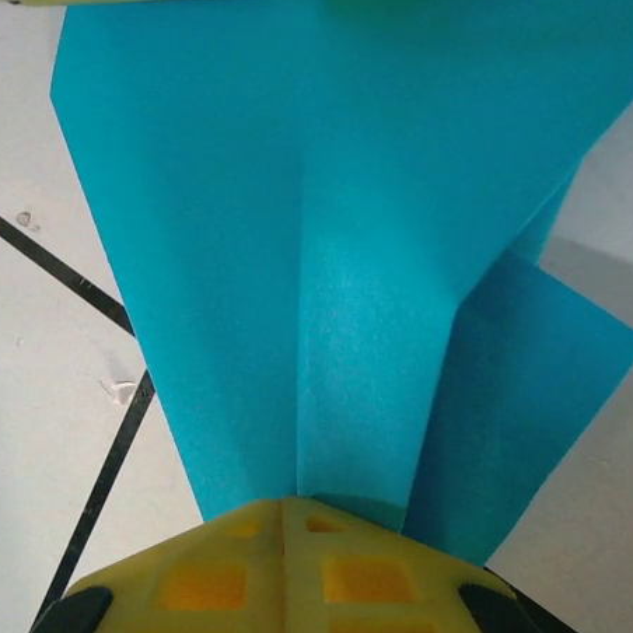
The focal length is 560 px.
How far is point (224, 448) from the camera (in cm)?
10.0
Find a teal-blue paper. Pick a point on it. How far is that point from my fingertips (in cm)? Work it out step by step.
Where the fingertips would meet: pixel (282, 529), depth ≈ 9.3 cm
Teal-blue paper: pixel (537, 360), depth ≈ 7.5 cm
Forward = object depth - fingertip depth = 7.5 - 9.3 = -1.8 cm
Right of the fingertips ≈ 3.4 cm
Down from the fingertips ≈ -3.0 cm
Straight-line distance = √(forward² + right² + down²) = √((-1.8)² + 3.4² + (-3.0)²) = 4.9 cm
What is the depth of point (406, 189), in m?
0.080
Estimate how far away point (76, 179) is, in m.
0.112
